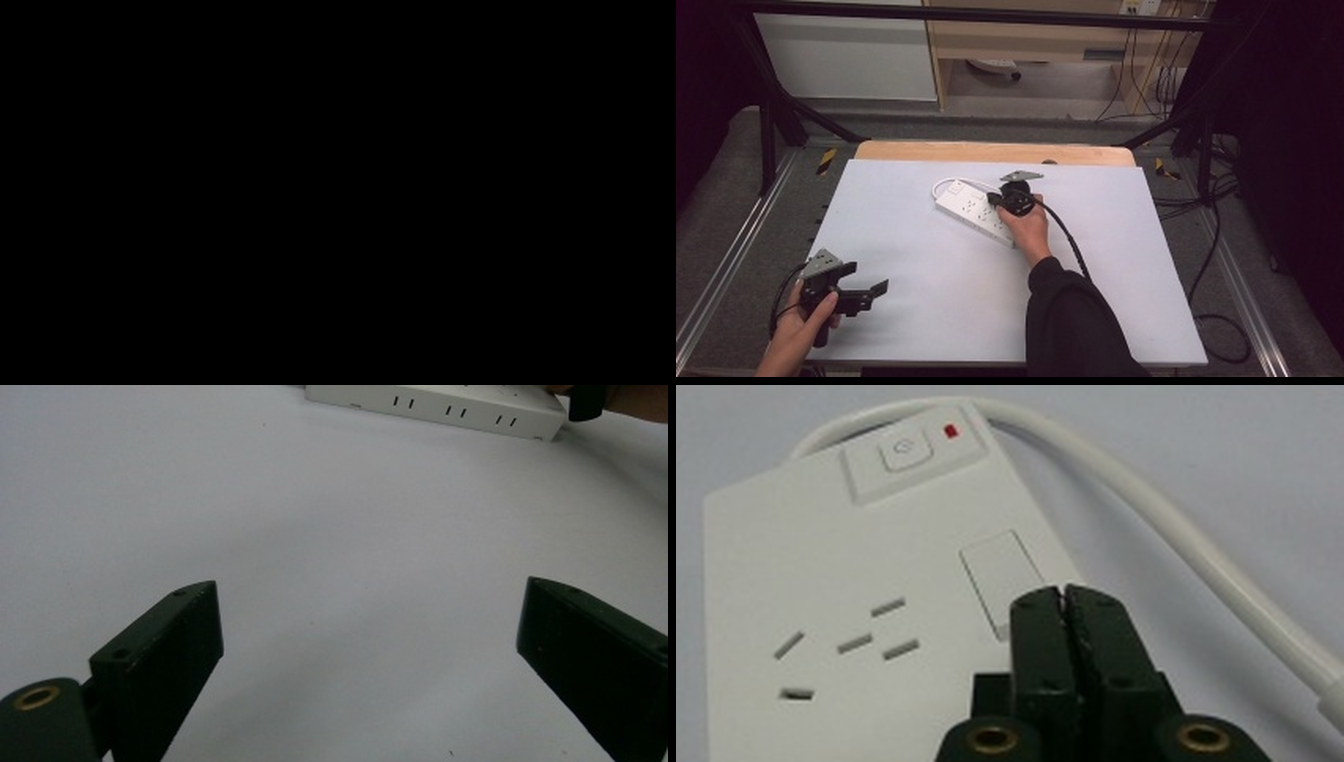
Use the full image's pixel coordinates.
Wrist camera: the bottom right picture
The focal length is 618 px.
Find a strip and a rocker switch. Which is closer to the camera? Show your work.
Strip: at (833, 602), depth ~ 14.1 cm
Rocker switch: at (897, 457), depth ~ 16.7 cm
Comparison: 14.1 < 16.7
Closer to the camera: strip
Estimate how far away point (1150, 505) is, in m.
0.144
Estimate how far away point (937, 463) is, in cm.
16.3
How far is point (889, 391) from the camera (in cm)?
24.4
